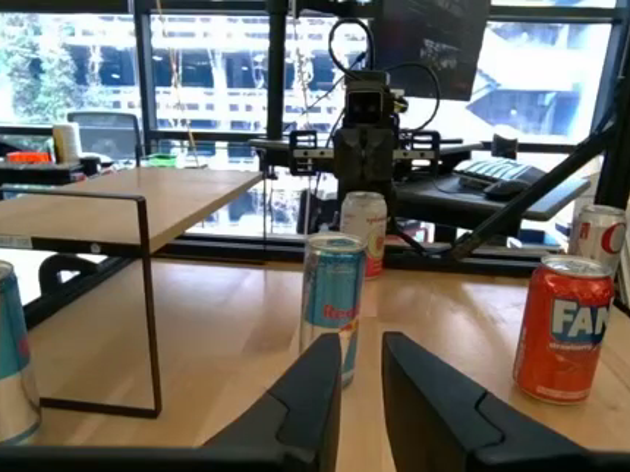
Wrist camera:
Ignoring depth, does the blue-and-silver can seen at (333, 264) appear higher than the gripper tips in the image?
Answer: Yes.
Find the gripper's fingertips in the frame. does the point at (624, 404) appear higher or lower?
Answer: Lower.
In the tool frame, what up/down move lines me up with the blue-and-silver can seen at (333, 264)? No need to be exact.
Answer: Down: 7 centimeters.
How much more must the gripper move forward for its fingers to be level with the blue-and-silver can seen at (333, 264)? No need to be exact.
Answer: Roughly 26 centimeters.
